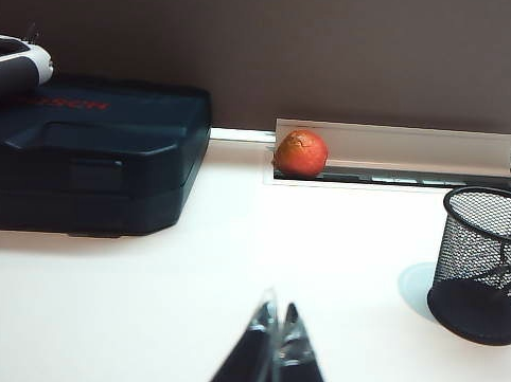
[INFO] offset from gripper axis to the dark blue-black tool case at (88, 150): left: 20.8 cm; down: 15.0 cm
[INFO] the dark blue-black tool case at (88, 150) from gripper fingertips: 40.2 cm
